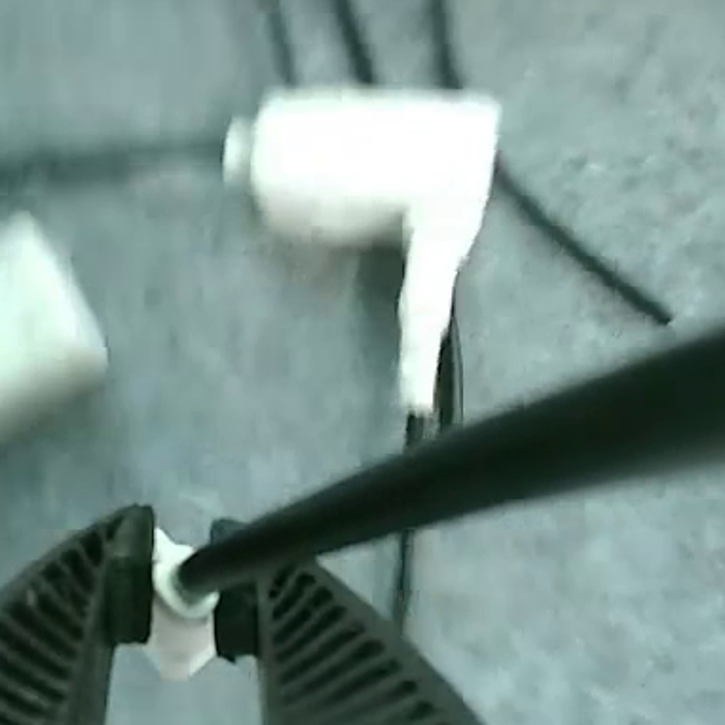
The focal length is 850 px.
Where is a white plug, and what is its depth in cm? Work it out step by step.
Pixel: (344, 167)
Endpoints: (257, 203), (464, 258)
Apparent size = √((464 − 257)² + (258 − 203)²) = 214 px
True size ≈ 4.5 cm
Depth = focal length × true size ÷ apparent size = 850 × 4.5 ÷ 214 = 17.9 cm
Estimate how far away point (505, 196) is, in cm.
20.0
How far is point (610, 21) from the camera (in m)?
0.205
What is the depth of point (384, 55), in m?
0.209
